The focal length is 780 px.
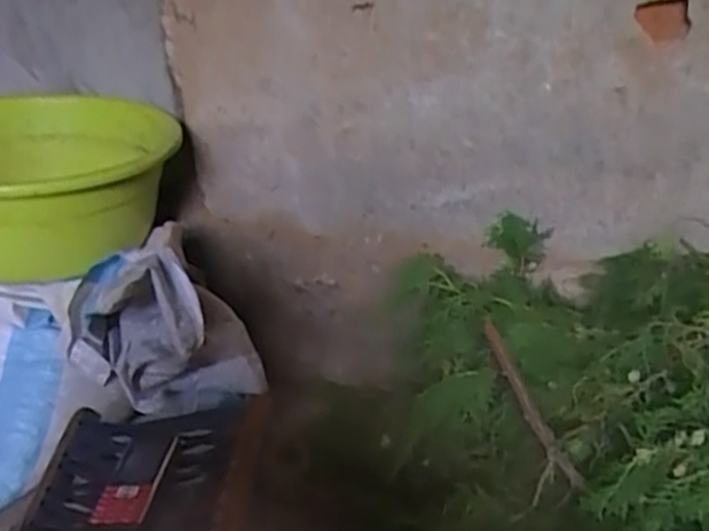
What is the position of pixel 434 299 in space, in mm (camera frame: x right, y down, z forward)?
(105, 44, 1014)

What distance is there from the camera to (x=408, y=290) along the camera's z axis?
41.57 inches

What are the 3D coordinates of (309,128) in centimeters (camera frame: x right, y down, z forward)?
(-6.7, -20.7, 119.6)

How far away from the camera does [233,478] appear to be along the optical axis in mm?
752

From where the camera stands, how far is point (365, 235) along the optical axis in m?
1.21

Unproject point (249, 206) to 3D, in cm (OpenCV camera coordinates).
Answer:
(-17.1, -9.6, 128.7)

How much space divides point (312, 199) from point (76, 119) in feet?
1.44

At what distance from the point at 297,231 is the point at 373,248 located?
149 millimetres

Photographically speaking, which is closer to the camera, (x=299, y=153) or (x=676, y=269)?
(x=676, y=269)

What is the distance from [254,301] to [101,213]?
1.086 feet

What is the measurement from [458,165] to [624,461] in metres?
0.55

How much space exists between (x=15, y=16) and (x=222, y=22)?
1.484ft

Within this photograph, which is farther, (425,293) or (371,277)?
(371,277)

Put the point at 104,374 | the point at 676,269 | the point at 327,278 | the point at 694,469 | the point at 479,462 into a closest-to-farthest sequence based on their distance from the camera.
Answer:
the point at 694,469 → the point at 479,462 → the point at 676,269 → the point at 104,374 → the point at 327,278

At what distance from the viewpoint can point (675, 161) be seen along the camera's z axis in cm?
95.0

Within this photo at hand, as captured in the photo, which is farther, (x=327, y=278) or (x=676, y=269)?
(x=327, y=278)

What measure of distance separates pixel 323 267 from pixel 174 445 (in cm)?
48.6

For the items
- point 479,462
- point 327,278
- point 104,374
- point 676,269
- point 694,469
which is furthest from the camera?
point 327,278

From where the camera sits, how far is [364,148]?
117.1 centimetres

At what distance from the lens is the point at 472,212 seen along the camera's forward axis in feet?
3.66

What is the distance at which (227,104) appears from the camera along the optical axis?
1.16 m

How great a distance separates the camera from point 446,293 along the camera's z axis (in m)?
0.97

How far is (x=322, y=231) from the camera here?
125.7cm
